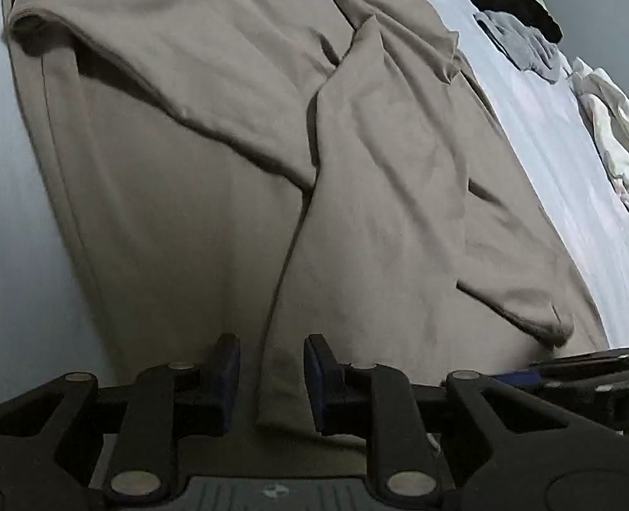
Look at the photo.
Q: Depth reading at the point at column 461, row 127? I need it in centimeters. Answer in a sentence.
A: The camera is 34.3 centimeters from the point at column 461, row 127.
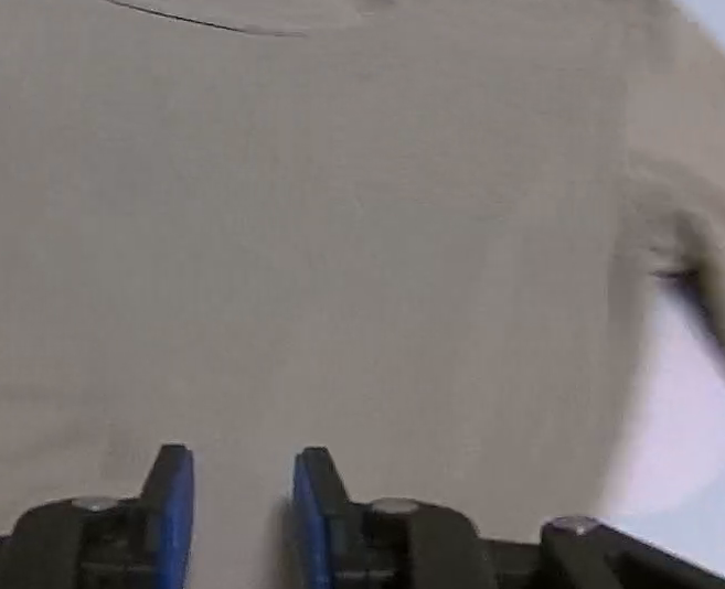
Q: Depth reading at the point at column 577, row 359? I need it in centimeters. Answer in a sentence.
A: The camera is 22.1 centimeters from the point at column 577, row 359.
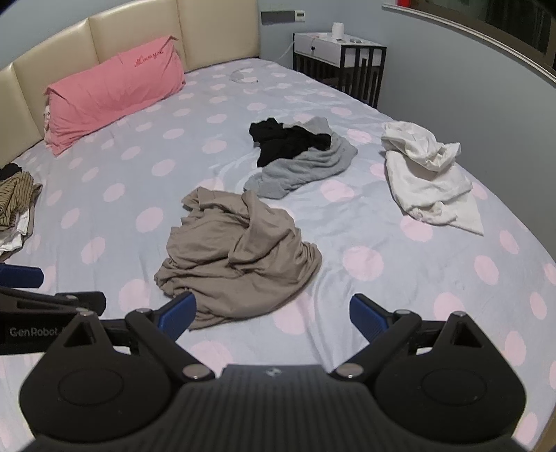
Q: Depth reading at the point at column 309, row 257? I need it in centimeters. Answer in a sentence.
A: The camera is 39.9 centimeters from the point at column 309, row 257.
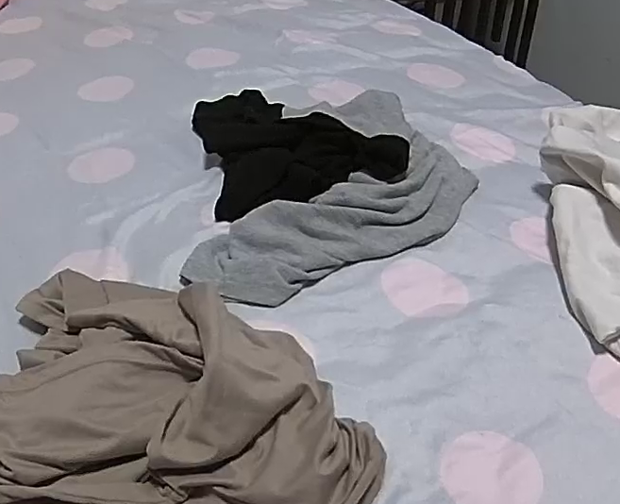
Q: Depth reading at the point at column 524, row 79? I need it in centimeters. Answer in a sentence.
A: The camera is 91.5 centimeters from the point at column 524, row 79.
